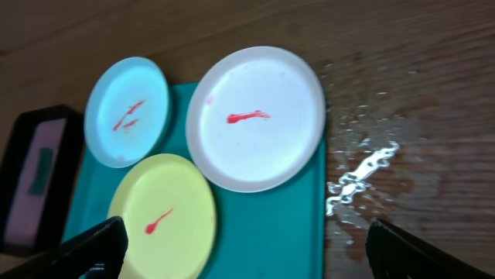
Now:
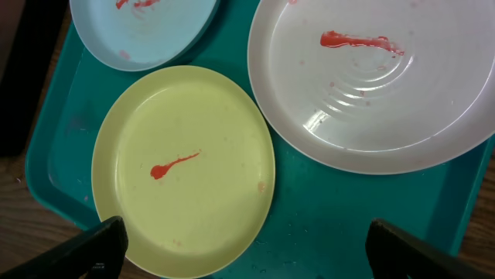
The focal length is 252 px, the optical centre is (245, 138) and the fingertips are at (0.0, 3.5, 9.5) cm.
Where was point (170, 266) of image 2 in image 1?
out of view
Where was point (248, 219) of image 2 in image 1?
[207, 244]
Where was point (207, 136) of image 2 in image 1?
[176, 196]
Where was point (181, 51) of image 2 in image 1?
[152, 147]
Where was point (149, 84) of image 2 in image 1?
[137, 171]
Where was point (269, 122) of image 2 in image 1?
[207, 176]
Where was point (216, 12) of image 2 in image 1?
[170, 119]
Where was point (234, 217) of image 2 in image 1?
[199, 246]
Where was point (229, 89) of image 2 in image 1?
[184, 163]
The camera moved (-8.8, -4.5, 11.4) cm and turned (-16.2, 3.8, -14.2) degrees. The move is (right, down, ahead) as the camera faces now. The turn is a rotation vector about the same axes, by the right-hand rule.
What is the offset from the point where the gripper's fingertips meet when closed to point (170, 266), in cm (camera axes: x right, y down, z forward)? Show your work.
In image 1: out of view, so can't triangulate
Depth by eye ≈ 22.3 cm
Right of the camera = (x - centre x) · depth / focal length = (170 - 245) · 22.3 / 252 = -6.6 cm
Down from the camera = (y - centre y) · depth / focal length = (266 - 138) · 22.3 / 252 = 11.3 cm
Offset = (right, down, depth) - fingertips = (-6.6, 11.3, 22.3) - (0.0, 3.5, 9.5) = (-6.6, 7.8, 12.8) cm
Would closing now pinch that exact spot? no
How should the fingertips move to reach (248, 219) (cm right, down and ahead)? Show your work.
In image 1: (207, 244)
Lens distortion: small
With the camera's turn undone = (207, 244) rotated by (16.2, -3.8, 14.2) degrees = (178, 155)
Shift in x = 178 - 248 = -70 px
Pixels from centre = 178 - 245 = -67 px
Depth = (focal length · move right - pixels from centre · move ahead) / shift = (252 · (-8.8) - (-67) · 11.4) / (-70) = (-2217.6 - (-763.8)) / (-70) = -1453.8 / (-70) = 20.8 cm
Right of the camera = (x - centre x) · depth / focal length = (248 - 245) · 20.8 / 252 = 0.2 cm
Down from the camera = (y - centre y) · depth / focal length = (219 - 138) · 20.8 / 252 = 6.7 cm
Offset = (right, down, depth) - fingertips = (0.2, 6.7, 20.8) - (0.0, 3.5, 9.5) = (0.2, 3.2, 11.3) cm
Would closing now pinch that exact spot? no
